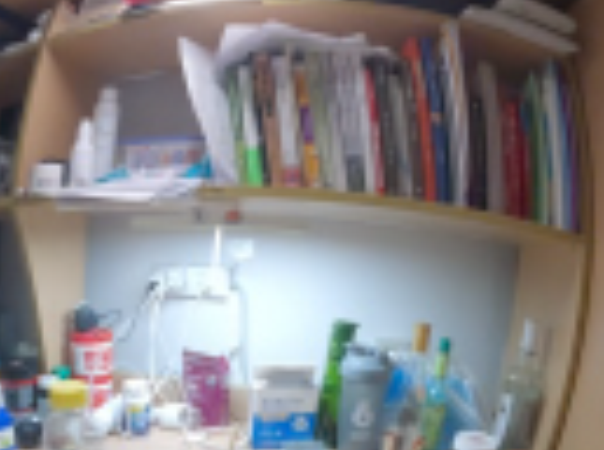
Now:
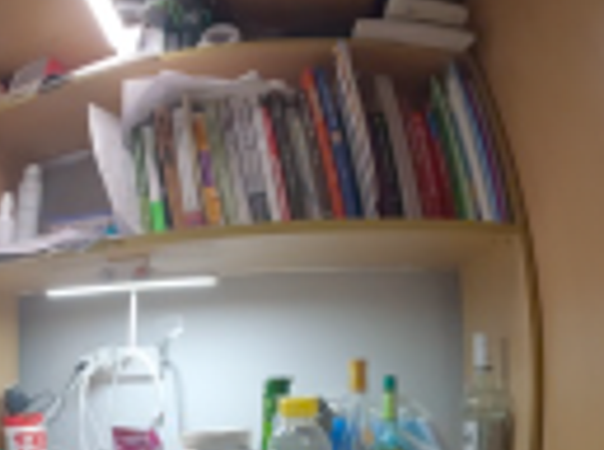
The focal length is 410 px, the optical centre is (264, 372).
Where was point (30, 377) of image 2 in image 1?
[96, 290]
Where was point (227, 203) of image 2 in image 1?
[324, 163]
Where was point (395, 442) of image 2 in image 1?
[441, 398]
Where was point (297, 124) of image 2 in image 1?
[397, 92]
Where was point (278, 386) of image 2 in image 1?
[345, 331]
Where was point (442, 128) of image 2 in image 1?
[532, 124]
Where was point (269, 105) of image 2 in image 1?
[372, 68]
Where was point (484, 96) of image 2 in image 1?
[576, 105]
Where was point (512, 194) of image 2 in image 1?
[585, 207]
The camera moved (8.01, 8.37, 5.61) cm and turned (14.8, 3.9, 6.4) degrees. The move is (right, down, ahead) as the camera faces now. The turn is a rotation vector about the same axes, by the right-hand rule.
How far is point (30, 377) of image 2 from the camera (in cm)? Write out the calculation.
Same point in image 1: (96, 290)
Lens distortion: too large to triangulate
Estimated depth ≈ 96.7 cm
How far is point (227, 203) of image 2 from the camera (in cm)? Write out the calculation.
Same point in image 1: (324, 163)
Lens distortion: too large to triangulate
Estimated depth ≈ 59.4 cm
